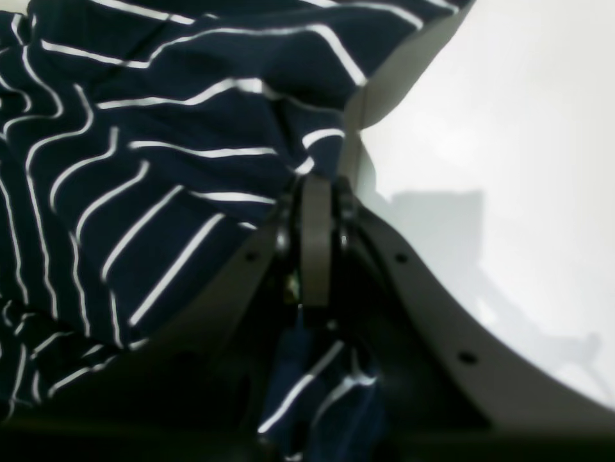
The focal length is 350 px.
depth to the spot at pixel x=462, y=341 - 5.9 cm
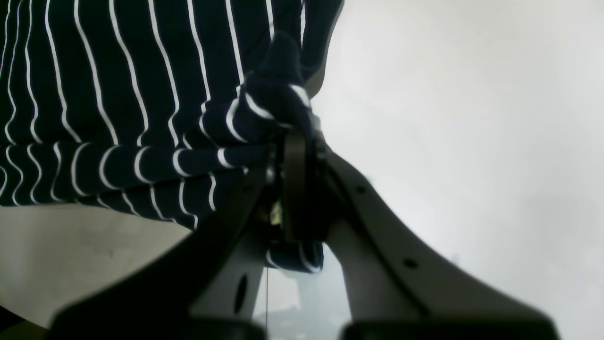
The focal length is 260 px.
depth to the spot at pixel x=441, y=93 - 20.2 cm
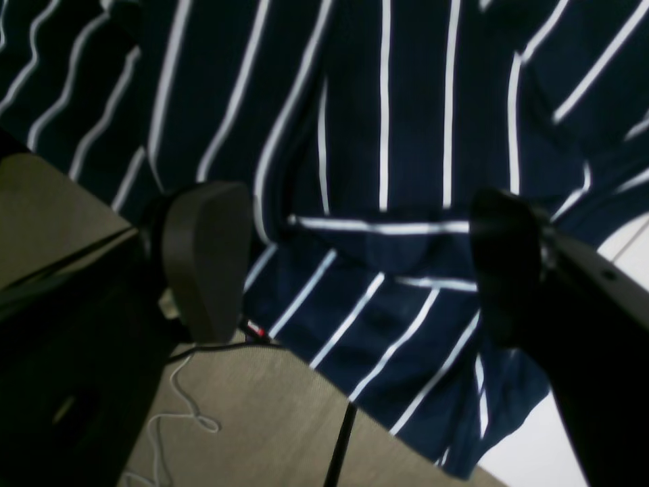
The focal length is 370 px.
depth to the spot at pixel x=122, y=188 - 19.2 cm
